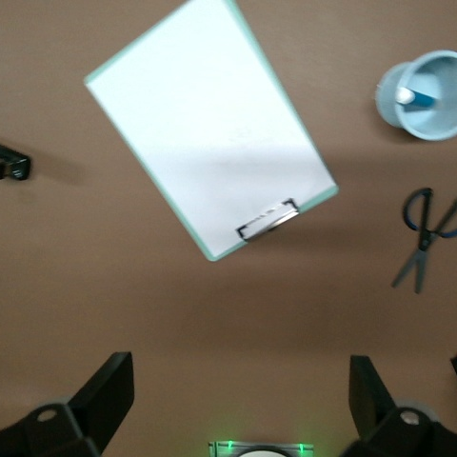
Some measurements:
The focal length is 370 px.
How big is the sideways gap from the hand to the white clipboard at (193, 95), and which way? 87mm left to line up with the white clipboard.
How far forward until the jaws are level with the white clipboard? The white clipboard: 355mm.
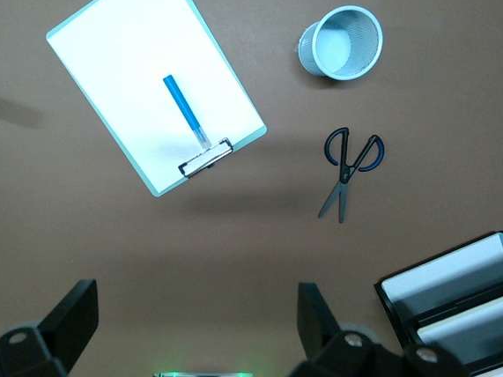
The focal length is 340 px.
How big is the sideways gap from the hand to the blue marker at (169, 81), and which way? 68mm left to line up with the blue marker.
How far forward until the jaws are level with the blue marker? The blue marker: 380mm.
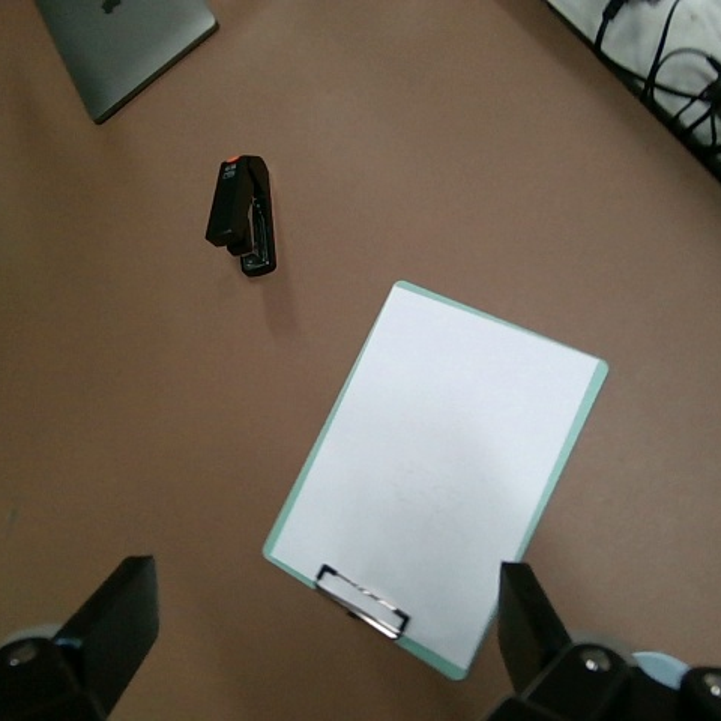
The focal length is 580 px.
How big is the sideways gap from the hand to the white clipboard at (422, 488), and which way? 62mm right to line up with the white clipboard.
How far forward until the jaws are level with the white clipboard? The white clipboard: 370mm.
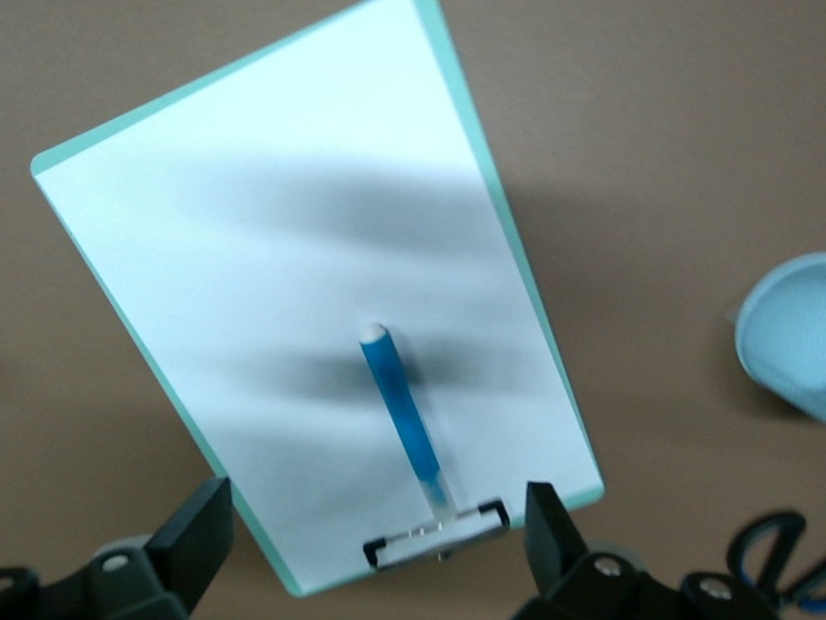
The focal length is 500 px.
How big is the sideways gap from the hand to the scissors, and which way? 253mm right to line up with the scissors.
How far forward until the jaws are level with the scissors? The scissors: 144mm.
